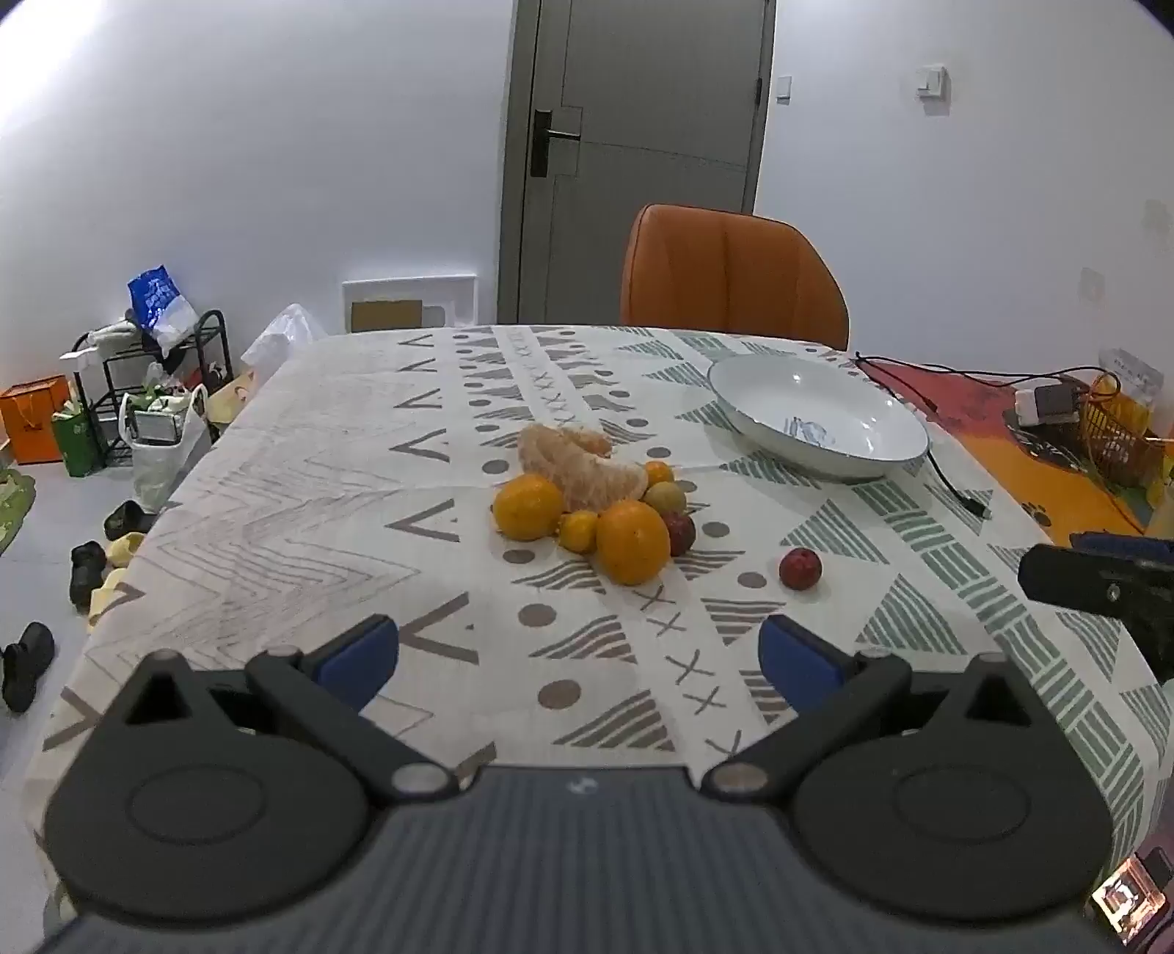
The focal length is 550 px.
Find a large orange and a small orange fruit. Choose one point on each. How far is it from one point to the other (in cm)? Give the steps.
Large orange: at (633, 548), depth ≈ 27.7 cm
Small orange fruit: at (527, 508), depth ≈ 30.1 cm
Gap in the image plane ≈ 5.9 cm
Depth gap = 30.1 - 27.7 = 2.4 cm
Straight-line distance = √(gap in the image plane² + depth gap²) = √(5.9² + 2.4²) = 6.4 cm
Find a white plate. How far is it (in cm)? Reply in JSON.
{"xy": [808, 412], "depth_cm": 49.1}
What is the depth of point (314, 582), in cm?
26.2
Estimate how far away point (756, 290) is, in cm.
94.0
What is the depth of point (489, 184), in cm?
155.6
